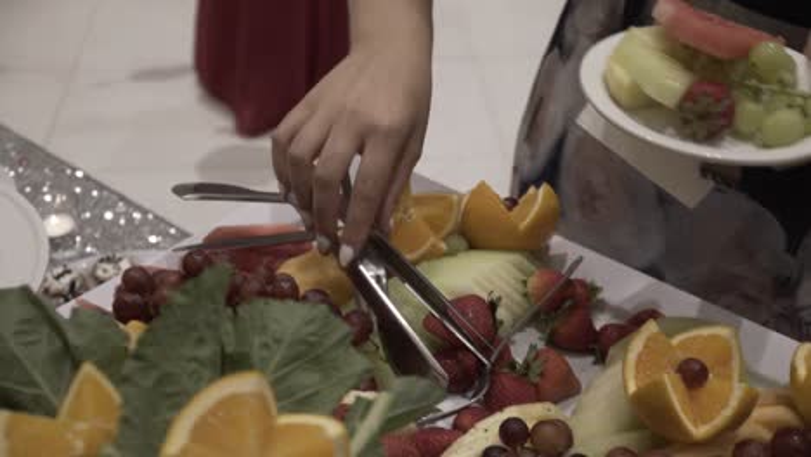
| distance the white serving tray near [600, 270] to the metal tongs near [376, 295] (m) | 0.21 |
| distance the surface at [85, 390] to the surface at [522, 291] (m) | 0.46 |
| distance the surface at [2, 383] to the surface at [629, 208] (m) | 0.64 |
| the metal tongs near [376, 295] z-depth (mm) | 1012 |
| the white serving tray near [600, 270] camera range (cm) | 113 |
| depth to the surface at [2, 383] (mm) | 725 |
